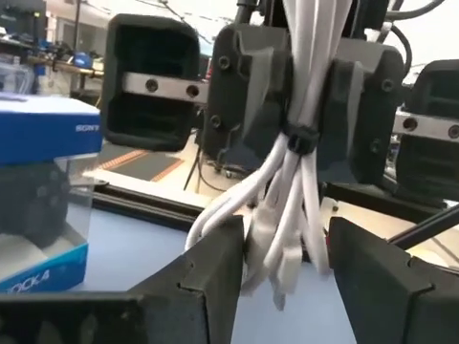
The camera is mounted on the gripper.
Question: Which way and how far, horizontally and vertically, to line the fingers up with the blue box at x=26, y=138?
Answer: 0.196 m to the left / 0.000 m up

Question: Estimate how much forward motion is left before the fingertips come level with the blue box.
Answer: 0.142 m

